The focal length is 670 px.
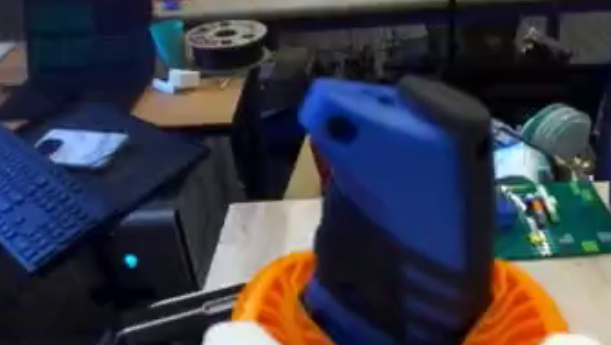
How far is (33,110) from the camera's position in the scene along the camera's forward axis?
1504mm

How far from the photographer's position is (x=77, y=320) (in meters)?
2.08

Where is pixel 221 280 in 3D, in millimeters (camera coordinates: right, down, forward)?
(-96, 125, 782)

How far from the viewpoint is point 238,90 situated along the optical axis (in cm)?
153.4

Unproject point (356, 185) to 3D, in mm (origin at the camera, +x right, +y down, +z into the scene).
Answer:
(12, 3, 160)

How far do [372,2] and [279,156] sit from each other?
0.85 metres

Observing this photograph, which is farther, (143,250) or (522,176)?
(143,250)

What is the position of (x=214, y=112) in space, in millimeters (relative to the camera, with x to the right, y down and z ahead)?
(-187, -124, 1450)

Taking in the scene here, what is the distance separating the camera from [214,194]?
66.27 inches

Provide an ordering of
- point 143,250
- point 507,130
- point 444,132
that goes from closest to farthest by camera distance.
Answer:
point 444,132 < point 507,130 < point 143,250

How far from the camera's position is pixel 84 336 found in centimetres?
200.7

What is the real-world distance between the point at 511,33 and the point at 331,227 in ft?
8.50

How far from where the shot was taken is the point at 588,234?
0.77 meters

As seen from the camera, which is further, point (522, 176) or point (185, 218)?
point (185, 218)

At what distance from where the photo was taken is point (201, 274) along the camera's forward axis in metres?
1.58

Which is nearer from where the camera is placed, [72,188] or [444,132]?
[444,132]

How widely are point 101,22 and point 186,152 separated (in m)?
0.79

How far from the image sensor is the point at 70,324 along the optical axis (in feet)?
6.77

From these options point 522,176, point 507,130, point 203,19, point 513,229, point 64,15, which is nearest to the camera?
point 513,229

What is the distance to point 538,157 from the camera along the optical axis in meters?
1.01

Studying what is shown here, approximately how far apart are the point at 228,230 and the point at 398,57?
7.062ft

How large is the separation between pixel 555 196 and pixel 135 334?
71.0 cm

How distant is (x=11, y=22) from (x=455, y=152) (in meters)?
1.96
